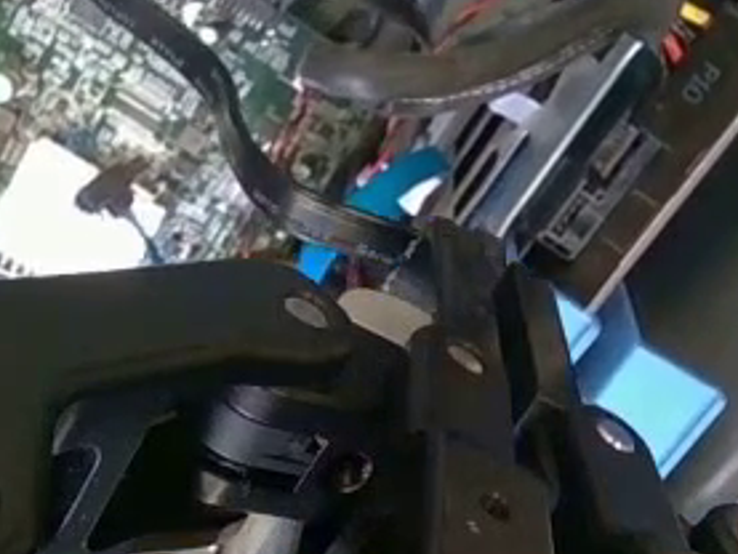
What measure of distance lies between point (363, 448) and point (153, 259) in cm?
23.9

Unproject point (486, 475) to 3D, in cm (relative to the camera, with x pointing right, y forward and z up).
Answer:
(1.1, 9.7, -1.8)

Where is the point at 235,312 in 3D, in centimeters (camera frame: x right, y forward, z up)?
(-1.3, 10.6, -0.4)

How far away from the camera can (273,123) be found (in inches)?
12.63

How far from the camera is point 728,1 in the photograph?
17.3 cm

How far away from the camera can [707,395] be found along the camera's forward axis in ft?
0.639

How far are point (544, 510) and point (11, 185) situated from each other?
27.1 centimetres

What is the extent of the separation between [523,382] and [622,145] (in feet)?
0.231

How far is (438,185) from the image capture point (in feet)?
0.807

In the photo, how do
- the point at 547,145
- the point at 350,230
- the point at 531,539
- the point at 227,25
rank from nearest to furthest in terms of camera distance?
the point at 531,539
the point at 350,230
the point at 547,145
the point at 227,25

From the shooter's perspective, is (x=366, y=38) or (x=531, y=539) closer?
(x=531, y=539)

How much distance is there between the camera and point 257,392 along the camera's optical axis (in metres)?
0.104

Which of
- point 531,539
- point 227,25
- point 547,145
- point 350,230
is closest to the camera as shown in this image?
point 531,539

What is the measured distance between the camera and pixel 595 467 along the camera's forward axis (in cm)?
11.2

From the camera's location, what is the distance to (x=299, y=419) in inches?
4.20

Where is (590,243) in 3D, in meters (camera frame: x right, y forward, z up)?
(0.040, 0.191, 0.006)

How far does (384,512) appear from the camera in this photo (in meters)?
0.096

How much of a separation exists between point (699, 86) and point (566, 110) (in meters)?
0.029

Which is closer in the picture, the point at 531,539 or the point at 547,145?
the point at 531,539

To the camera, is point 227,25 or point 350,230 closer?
point 350,230

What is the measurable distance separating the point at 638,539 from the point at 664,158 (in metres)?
0.099

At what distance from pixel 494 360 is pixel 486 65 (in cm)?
5.9

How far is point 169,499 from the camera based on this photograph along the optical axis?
10.8 cm
